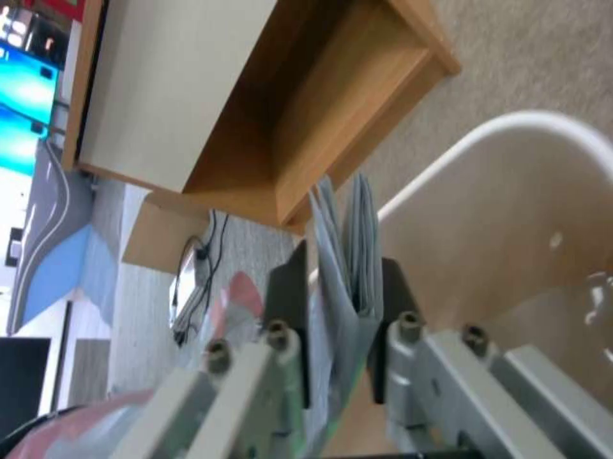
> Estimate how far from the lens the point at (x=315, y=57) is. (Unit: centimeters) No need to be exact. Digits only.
65
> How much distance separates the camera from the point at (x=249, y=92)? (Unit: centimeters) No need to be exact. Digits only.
77
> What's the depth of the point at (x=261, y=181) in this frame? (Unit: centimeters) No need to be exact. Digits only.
67
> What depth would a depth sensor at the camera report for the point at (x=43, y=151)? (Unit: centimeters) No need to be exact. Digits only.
441
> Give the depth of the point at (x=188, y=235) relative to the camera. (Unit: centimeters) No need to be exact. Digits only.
115
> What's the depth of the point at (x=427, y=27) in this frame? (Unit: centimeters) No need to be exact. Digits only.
41
